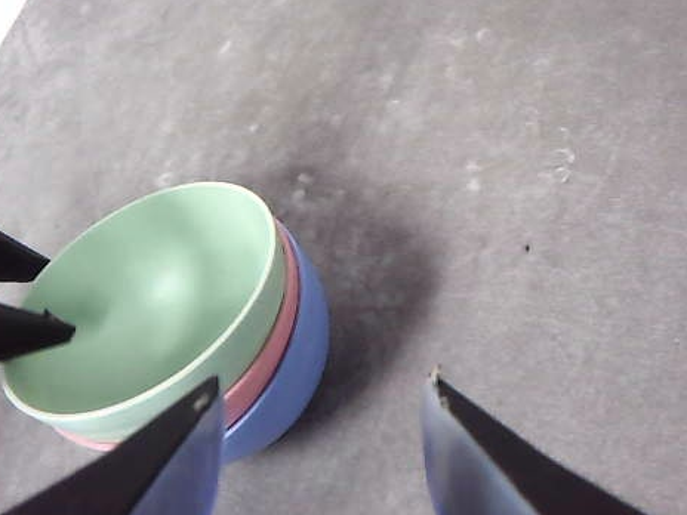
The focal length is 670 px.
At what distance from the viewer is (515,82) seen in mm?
412

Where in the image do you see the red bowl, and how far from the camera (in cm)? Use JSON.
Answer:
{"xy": [279, 341], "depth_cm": 29.6}

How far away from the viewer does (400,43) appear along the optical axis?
48.1 cm

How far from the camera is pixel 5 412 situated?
0.512 metres

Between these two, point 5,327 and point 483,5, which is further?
point 483,5

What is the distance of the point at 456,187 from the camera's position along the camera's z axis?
397mm

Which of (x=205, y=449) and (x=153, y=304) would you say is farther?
(x=153, y=304)

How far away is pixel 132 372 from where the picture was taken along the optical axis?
37.0 centimetres

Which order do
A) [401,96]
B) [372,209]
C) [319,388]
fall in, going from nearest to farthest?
[319,388] < [372,209] < [401,96]

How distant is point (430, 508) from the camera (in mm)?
321

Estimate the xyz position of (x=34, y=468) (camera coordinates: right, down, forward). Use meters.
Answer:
(-0.218, 0.149, 0.467)

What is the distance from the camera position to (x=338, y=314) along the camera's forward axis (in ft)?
1.306

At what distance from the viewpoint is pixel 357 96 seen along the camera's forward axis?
478mm

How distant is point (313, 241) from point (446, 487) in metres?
0.328

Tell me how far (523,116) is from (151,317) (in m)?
0.248

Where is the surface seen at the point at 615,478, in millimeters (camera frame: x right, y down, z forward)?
(115, 94, 287)

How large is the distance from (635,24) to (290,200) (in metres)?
0.235

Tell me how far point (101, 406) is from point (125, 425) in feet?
0.257

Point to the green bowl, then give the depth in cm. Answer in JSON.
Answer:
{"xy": [142, 296], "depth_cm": 38.8}
